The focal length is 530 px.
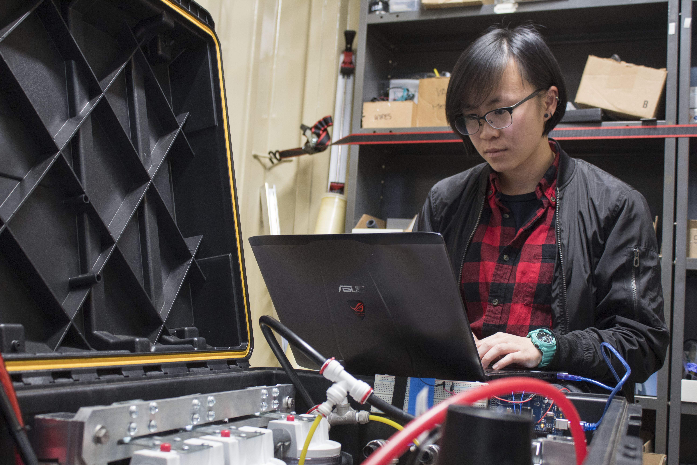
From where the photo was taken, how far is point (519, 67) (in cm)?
120

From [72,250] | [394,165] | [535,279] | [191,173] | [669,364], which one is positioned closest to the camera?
[72,250]

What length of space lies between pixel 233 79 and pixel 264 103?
0.91 ft

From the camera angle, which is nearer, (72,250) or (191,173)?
(72,250)

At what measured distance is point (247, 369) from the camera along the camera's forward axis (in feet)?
2.86

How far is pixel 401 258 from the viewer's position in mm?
665

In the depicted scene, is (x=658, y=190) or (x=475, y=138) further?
(x=658, y=190)

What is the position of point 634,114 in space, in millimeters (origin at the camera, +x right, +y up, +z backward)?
(1038, 428, -1925)

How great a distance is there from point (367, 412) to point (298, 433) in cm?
11

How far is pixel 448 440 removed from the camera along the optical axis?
39 cm

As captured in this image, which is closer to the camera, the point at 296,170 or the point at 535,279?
the point at 535,279

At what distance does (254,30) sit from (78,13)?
128 centimetres

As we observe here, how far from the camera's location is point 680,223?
1.85 meters

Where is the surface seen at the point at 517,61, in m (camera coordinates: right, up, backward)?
(0.38, 0.39, -1.20)

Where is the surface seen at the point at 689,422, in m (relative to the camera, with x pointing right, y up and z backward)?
(1.30, -0.73, -2.03)

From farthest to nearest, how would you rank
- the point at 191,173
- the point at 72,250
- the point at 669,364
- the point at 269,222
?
the point at 269,222
the point at 669,364
the point at 191,173
the point at 72,250

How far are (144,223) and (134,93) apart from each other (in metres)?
0.23

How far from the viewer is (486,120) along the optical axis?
119 centimetres

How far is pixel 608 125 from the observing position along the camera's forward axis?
1.97 metres

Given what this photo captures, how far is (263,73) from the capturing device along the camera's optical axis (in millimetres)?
2201

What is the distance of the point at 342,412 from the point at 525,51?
914 millimetres

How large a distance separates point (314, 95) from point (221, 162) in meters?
1.59

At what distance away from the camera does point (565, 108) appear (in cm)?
141
